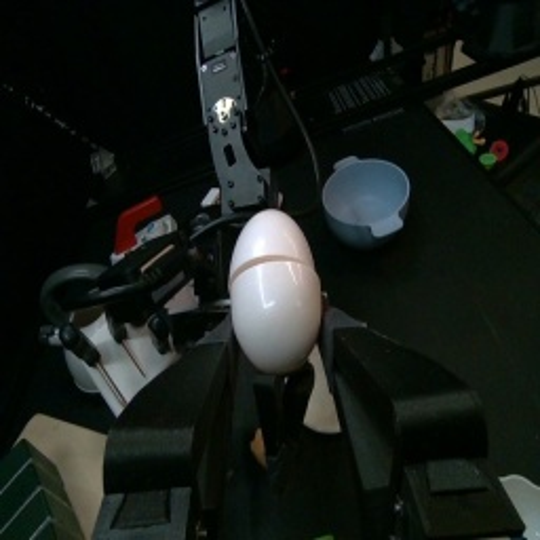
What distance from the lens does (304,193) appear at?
1.865ft

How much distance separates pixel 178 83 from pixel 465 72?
0.601 meters

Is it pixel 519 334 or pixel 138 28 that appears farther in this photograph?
pixel 138 28

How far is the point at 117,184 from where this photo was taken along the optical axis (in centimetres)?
75.0

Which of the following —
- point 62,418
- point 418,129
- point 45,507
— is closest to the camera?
point 45,507

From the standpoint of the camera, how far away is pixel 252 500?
12.50 inches

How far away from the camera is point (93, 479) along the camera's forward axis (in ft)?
1.166

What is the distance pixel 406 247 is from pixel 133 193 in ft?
1.819

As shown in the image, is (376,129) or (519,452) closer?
(519,452)

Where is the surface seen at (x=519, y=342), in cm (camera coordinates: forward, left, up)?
(33.8, -25.7, -5.5)

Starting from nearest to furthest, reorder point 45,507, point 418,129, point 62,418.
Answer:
point 45,507 → point 62,418 → point 418,129

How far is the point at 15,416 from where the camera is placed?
0.454 m

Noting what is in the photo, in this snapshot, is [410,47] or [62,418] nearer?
[62,418]

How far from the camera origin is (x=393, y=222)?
0.413 m

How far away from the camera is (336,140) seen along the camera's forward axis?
24.88 inches

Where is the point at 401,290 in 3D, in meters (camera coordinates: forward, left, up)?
(0.408, -0.162, -0.016)

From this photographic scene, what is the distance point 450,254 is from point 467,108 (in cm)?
38.6

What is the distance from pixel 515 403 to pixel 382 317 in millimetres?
140

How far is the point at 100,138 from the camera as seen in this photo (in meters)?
0.794

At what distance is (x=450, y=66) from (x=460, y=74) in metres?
0.075

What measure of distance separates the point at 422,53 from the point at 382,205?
38.4 centimetres

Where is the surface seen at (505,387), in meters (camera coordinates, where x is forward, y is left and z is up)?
(0.319, -0.228, -0.084)

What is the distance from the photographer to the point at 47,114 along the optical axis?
692 mm
